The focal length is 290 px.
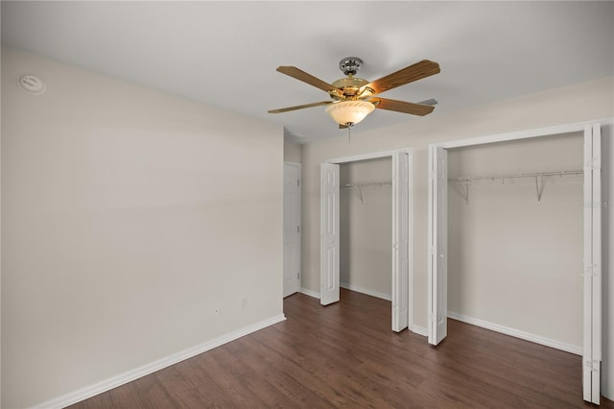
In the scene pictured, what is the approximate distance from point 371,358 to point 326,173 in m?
2.44

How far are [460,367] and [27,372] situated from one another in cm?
345

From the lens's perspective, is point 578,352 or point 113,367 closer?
point 113,367

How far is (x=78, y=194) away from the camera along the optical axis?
2.24 metres

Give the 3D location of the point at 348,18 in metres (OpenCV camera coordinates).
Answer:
(0.23, -1.03, 1.61)

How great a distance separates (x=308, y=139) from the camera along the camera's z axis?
15.2 feet

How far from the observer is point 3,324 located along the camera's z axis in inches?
76.7

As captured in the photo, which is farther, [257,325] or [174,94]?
[257,325]

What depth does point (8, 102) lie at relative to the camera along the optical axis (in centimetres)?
196

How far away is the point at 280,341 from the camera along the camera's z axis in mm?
3201

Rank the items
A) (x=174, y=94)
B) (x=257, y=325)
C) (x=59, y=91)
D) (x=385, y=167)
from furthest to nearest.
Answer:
(x=385, y=167)
(x=257, y=325)
(x=174, y=94)
(x=59, y=91)

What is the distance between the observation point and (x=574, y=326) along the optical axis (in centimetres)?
289

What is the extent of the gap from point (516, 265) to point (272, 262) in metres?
2.80

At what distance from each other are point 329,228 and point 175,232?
7.28 feet

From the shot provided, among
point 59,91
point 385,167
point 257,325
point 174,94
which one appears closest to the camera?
point 59,91

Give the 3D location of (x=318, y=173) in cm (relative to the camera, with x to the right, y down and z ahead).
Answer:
(19, -51, 474)

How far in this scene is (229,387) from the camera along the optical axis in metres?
2.43

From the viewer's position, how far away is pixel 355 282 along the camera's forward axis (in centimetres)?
496

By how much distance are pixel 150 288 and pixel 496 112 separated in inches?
147

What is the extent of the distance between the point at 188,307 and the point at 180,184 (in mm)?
1215

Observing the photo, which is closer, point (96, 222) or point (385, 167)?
point (96, 222)

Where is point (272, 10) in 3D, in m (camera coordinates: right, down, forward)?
(-0.18, -1.03, 1.55)

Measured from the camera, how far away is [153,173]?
105 inches
